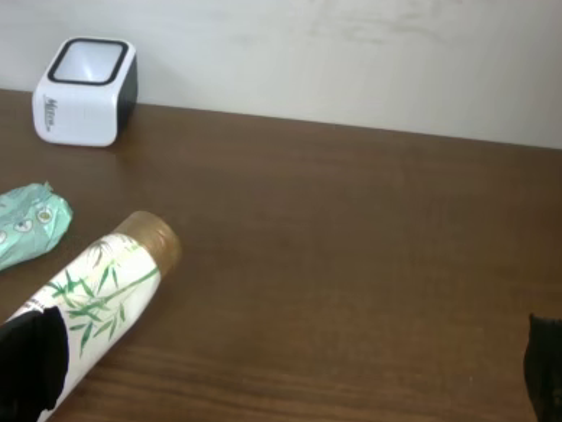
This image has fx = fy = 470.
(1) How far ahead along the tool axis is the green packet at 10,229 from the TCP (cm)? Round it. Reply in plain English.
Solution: Along where the gripper points, the separation between its tips and the green packet at 10,229 is 21 centimetres.
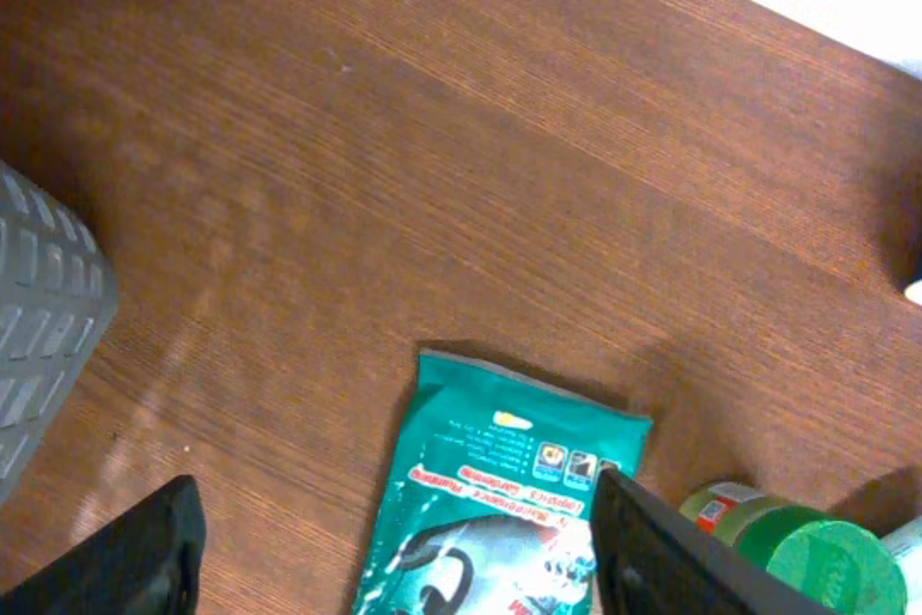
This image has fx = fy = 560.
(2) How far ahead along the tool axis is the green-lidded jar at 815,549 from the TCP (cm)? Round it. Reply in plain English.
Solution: Along where the gripper points, the separation between its tips and the green-lidded jar at 815,549 is 11 centimetres.
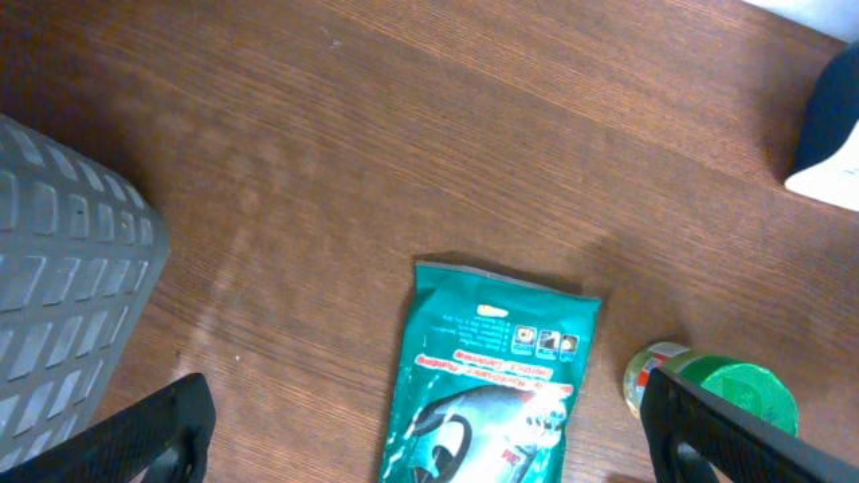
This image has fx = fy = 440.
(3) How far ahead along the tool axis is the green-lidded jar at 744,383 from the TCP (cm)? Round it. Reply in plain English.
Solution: Along where the gripper points, the separation between its tips and the green-lidded jar at 744,383 is 12 centimetres.
